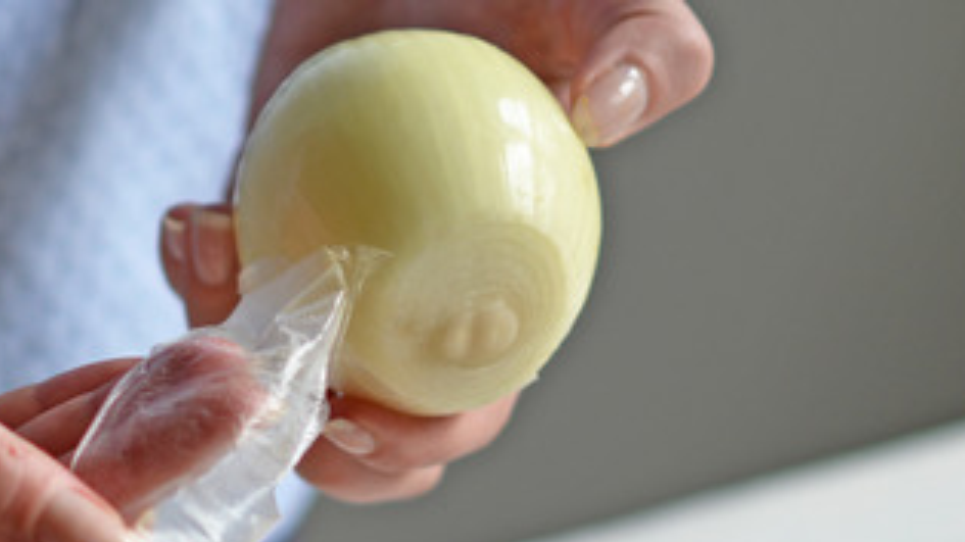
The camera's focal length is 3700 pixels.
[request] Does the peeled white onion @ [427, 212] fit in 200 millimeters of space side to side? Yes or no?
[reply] Yes.
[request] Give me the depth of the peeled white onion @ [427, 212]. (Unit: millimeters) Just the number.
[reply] 782
